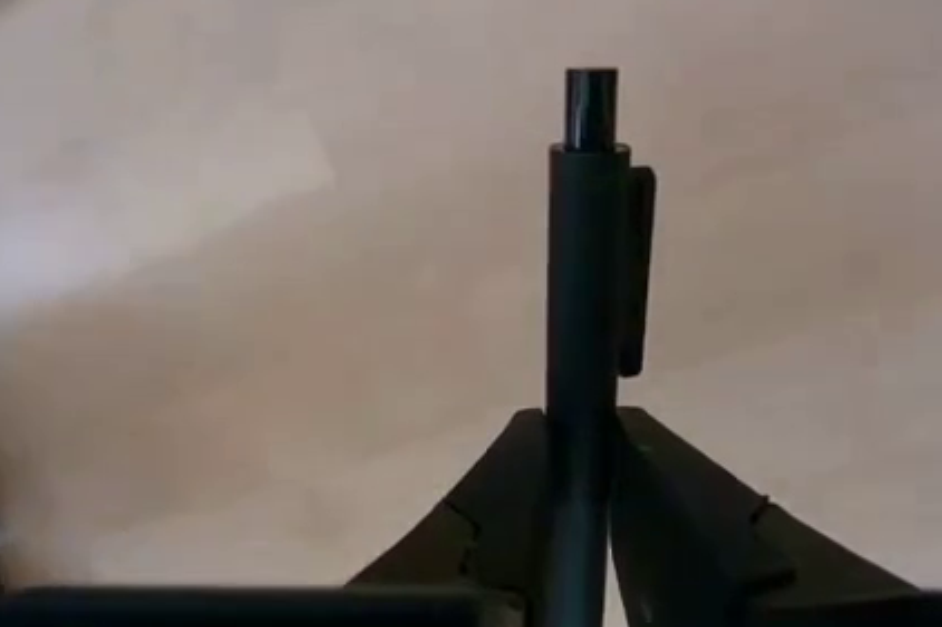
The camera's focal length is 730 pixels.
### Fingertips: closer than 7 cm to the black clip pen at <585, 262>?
Yes.

